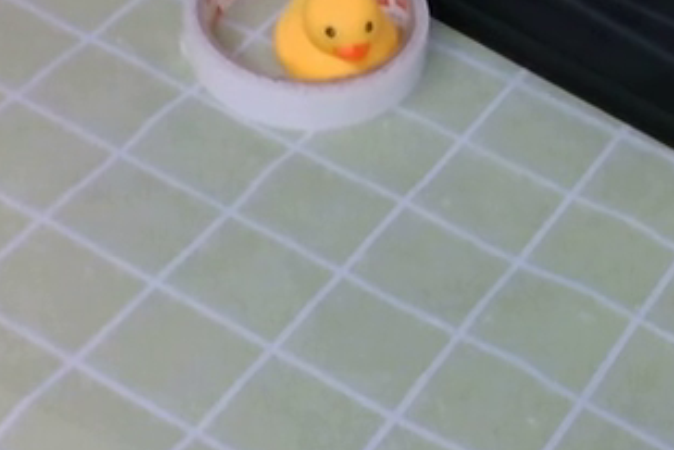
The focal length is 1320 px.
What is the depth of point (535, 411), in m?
0.44
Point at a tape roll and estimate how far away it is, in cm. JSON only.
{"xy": [255, 96], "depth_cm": 49.6}
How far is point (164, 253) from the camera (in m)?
0.46
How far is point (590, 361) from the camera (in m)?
0.45
